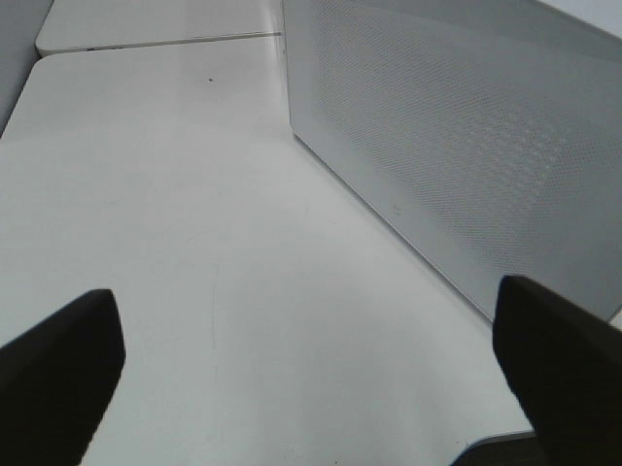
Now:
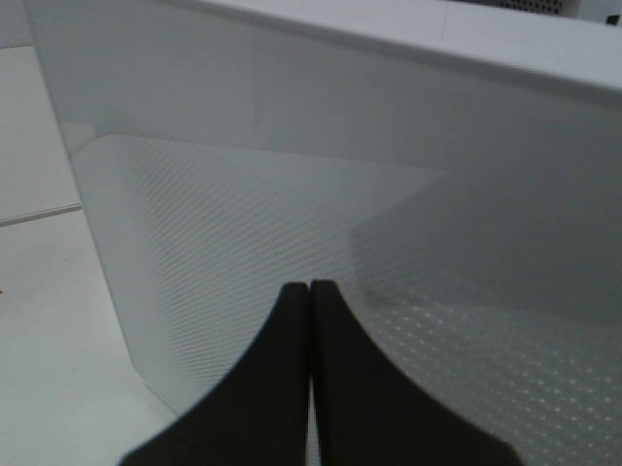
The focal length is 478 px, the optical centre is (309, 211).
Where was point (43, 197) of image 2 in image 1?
[231, 24]
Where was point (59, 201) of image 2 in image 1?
[242, 28]
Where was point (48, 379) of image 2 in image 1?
[241, 126]
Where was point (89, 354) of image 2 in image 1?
[263, 119]
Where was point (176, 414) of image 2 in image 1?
[309, 154]
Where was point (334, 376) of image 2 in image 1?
on the gripper
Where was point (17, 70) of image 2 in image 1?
out of view
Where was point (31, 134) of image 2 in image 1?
out of view
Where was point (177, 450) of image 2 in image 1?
on the gripper
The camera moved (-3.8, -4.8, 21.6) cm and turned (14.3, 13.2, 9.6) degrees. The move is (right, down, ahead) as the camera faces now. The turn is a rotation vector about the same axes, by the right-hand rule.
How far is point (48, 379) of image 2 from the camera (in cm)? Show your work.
Same point in image 1: (241, 126)
Lens distortion: small
Without the rotation = (241, 126) rotated by (-14.3, -13.2, -9.6) degrees = (120, 268)
Shift in y = 268 - 379 = -111 px
Pixels from centre = 268 - 211 = 57 px
Depth = (focal length * move down - pixels from centre * move ahead) / shift = (478 * (-4.8) - 57 * 21.6) / (-111) = (-2294.4 - 1231.2) / (-111) = -3525.6 / (-111) = 31.8 cm
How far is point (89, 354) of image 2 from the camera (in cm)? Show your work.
Same point in image 1: (263, 119)
Lens distortion: small
Without the rotation = (263, 119) rotated by (-14.3, -13.2, -9.6) degrees = (143, 257)
Shift in y = 257 - 354 = -97 px
Pixels from centre = 257 - 211 = 46 px
Depth = (focal length * move down - pixels from centre * move ahead) / shift = (478 * (-4.8) - 46 * 21.6) / (-97) = (-2294.4 - 993.6) / (-97) = -3288 / (-97) = 33.9 cm
